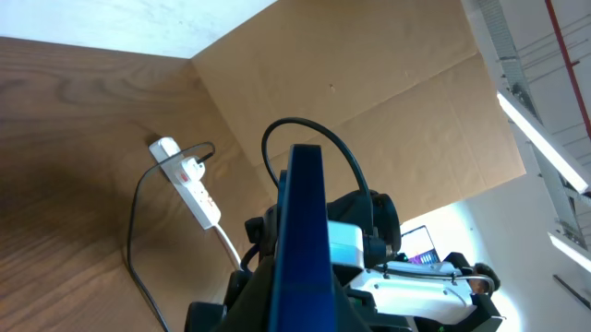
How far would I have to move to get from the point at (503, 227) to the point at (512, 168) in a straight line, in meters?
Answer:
approx. 3.169 m
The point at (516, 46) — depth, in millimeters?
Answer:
approx. 2598 mm
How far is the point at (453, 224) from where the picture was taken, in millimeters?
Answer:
approx. 3519 mm
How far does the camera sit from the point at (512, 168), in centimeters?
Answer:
approx. 91.5 cm
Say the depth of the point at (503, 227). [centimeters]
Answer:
approx. 346.6 cm
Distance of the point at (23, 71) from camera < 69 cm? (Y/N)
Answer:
Y
